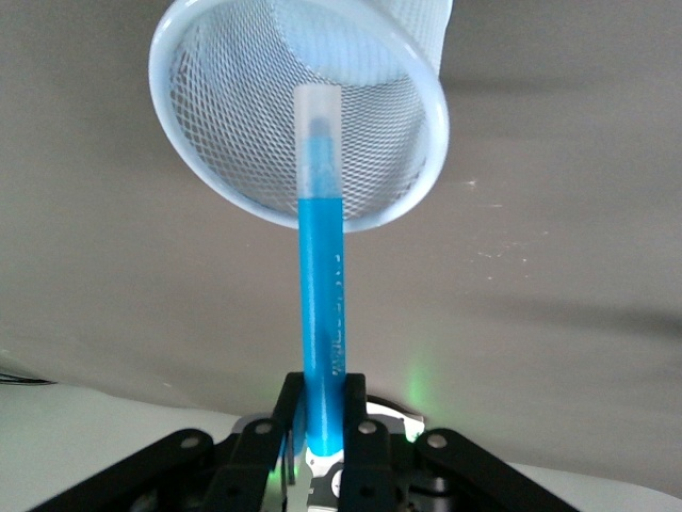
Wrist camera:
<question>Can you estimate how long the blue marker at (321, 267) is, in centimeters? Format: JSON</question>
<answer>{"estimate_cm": 12.9}</answer>
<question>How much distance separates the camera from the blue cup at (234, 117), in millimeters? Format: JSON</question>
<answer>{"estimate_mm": 153}</answer>
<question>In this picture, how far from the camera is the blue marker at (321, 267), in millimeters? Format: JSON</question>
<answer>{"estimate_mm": 135}</answer>
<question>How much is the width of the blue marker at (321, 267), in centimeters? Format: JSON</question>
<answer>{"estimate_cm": 1.5}</answer>
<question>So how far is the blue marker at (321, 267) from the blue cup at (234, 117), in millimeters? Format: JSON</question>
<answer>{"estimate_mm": 67}</answer>
